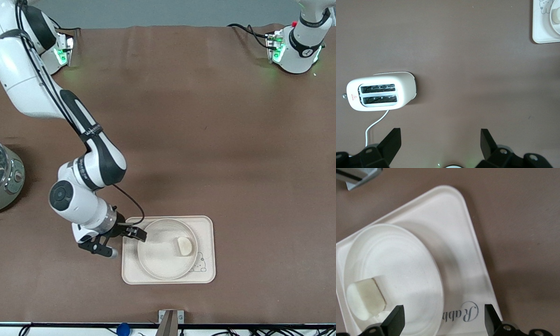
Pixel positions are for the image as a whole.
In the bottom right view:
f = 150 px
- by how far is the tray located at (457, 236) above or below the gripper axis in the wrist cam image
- 0.076 m up.
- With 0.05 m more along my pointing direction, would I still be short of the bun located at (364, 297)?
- Yes.
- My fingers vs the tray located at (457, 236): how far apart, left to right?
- 0.016 m to the right.
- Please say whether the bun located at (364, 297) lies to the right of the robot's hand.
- No.
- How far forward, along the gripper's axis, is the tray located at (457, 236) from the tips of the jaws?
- 0.052 m.
